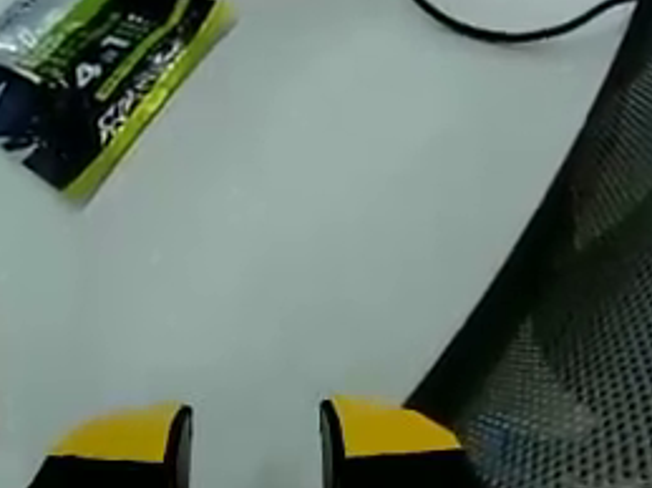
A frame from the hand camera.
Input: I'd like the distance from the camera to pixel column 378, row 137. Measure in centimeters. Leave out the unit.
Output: 19.9
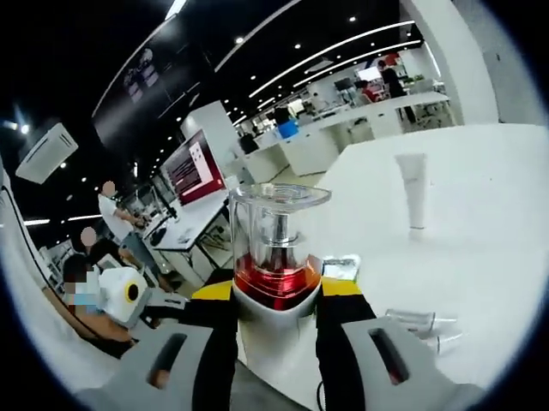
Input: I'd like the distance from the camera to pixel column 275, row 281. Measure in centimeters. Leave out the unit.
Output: 7.1
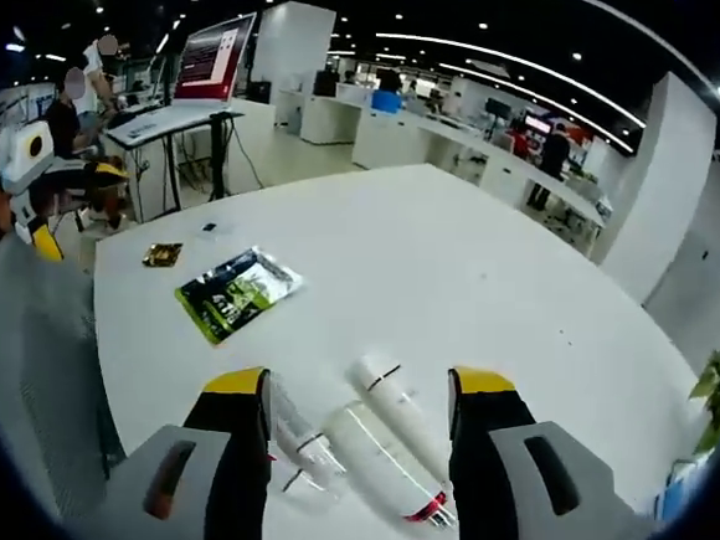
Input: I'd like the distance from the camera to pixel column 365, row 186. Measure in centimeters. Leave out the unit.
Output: 67.7
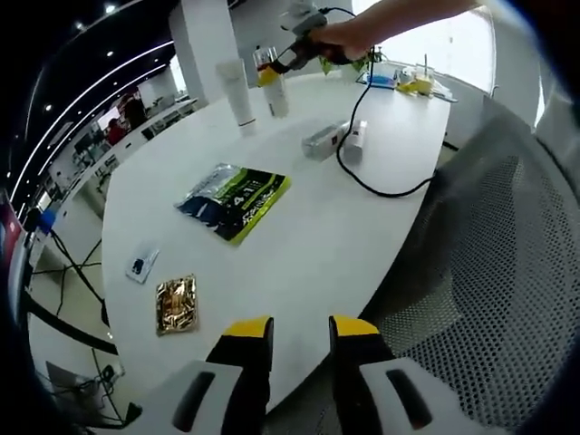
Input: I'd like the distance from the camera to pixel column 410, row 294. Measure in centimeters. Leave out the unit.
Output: 14.4
